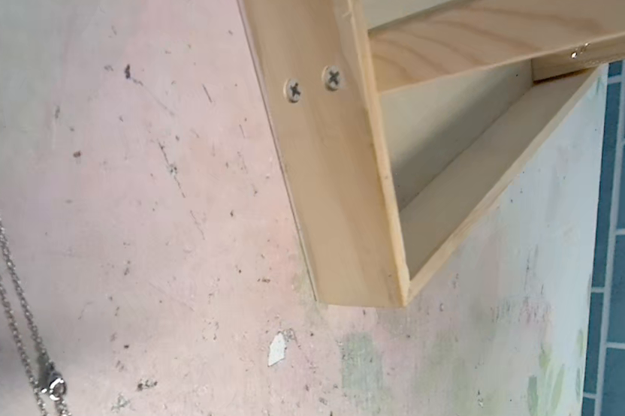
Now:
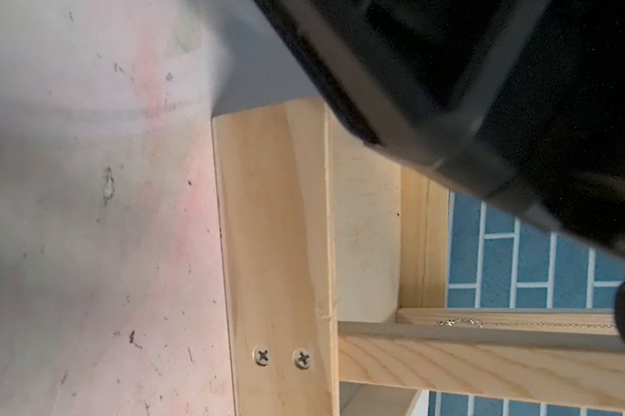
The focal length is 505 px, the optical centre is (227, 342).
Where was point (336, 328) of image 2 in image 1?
[366, 28]
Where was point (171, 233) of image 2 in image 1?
out of view
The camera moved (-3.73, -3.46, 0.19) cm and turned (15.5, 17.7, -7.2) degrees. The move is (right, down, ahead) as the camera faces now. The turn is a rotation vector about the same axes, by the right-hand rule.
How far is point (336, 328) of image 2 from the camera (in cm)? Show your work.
In image 1: (366, 28)
Lens distortion: small, but non-square pixels can throw off triangulation
Estimated depth ≈ 16.8 cm
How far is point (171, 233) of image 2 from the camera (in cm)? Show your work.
In image 1: out of view, so can't triangulate
Estimated depth ≈ 14.9 cm
